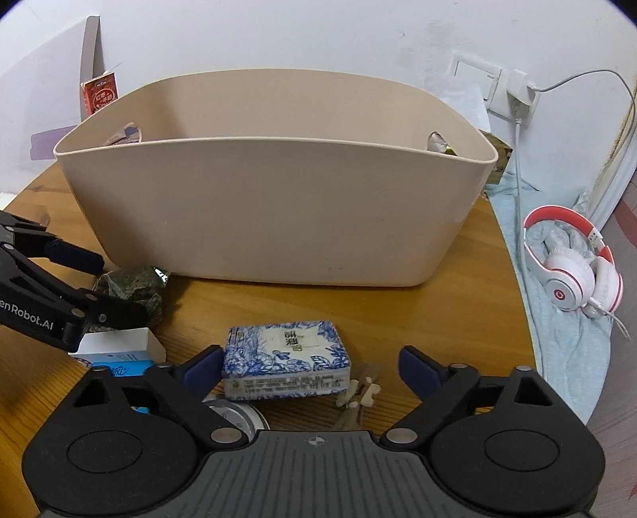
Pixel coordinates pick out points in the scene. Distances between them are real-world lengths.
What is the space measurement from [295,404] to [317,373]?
0.049m

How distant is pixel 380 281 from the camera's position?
0.204 m

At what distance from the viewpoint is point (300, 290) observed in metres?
0.213

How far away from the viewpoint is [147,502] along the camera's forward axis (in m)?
0.033

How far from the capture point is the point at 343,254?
0.179 metres

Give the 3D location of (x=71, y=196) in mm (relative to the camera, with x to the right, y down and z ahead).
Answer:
(-322, -111, 286)

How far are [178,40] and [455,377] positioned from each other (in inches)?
26.92

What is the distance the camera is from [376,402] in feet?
0.536

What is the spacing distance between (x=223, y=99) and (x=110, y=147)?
0.199 m

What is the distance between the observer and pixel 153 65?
0.451m

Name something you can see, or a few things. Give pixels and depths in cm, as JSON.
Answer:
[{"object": "white-and-blue box", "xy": [120, 351], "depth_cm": 13.5}, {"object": "packet", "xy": [131, 287], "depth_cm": 16.5}, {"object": "red carton", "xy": [100, 92], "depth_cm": 31.2}, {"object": "round tin", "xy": [235, 414], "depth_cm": 12.6}, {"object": "blue-and-white patterned box", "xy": [287, 359], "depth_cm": 12.8}]

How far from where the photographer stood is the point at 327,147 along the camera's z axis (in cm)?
11.9

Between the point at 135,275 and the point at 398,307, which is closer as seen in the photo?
the point at 135,275

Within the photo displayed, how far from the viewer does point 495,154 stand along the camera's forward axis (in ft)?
0.446

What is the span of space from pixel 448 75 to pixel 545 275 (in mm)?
348

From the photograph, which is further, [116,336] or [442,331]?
[442,331]

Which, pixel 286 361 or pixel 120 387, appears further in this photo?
pixel 286 361

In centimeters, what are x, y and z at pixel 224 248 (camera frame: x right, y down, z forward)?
(-5.4, -1.9, 17.5)
